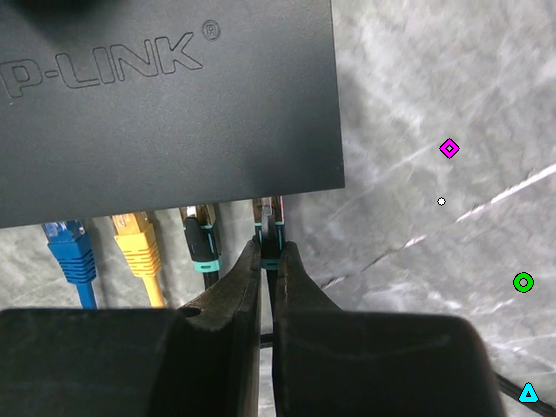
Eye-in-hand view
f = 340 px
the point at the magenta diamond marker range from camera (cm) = 13
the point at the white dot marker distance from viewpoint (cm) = 14
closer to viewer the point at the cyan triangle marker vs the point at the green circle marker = point at the green circle marker
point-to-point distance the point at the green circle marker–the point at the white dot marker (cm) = 6
